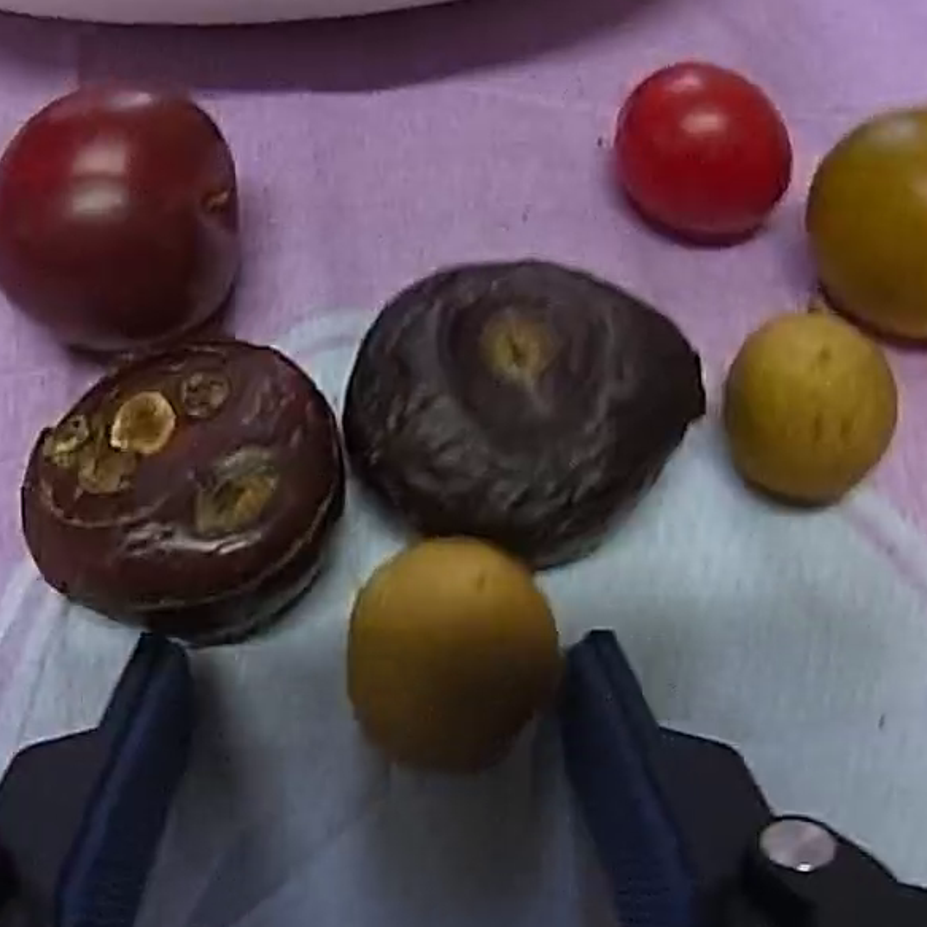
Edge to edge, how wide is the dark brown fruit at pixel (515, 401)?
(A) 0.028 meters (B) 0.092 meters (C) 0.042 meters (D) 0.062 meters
(C)
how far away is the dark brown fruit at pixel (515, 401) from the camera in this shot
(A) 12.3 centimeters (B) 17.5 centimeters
(A)
